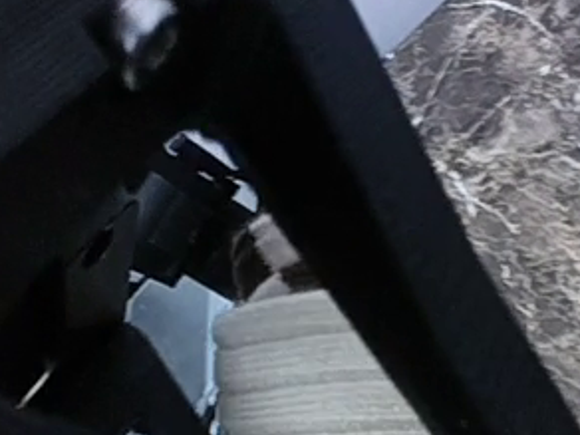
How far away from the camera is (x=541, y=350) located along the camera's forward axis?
280 mm

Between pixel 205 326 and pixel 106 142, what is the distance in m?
0.515

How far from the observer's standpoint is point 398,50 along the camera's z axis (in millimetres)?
561

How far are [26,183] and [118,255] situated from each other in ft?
0.260

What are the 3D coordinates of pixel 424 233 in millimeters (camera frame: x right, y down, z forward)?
(11, 1, 56)

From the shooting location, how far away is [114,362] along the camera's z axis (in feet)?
0.476

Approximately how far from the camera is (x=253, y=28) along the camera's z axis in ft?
0.186

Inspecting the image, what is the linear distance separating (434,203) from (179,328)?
22.13 inches

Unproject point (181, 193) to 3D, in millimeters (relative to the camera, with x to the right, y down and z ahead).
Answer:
(-65, -15, 408)

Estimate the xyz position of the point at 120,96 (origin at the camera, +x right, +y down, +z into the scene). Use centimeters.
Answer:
(-1.3, -0.9, 5.2)

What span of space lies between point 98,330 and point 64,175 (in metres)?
0.097

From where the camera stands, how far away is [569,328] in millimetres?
274

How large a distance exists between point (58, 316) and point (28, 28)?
0.084 metres

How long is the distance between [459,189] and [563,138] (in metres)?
0.072

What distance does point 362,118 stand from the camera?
2.21 inches

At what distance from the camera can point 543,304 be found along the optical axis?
0.958ft

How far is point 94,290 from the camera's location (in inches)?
4.84

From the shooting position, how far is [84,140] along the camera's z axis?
5.0 cm
